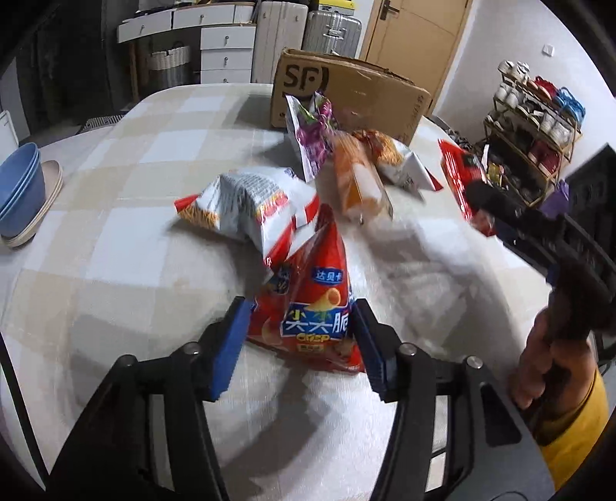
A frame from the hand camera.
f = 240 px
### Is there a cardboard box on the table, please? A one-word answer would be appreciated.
Yes

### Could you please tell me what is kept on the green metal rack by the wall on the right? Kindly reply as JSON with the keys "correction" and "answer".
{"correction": "The rack is not green; it looks dark brown or black.", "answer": "Shoes"}

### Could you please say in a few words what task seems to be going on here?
Picking up snack packets from a table

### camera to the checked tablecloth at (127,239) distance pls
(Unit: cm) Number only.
18

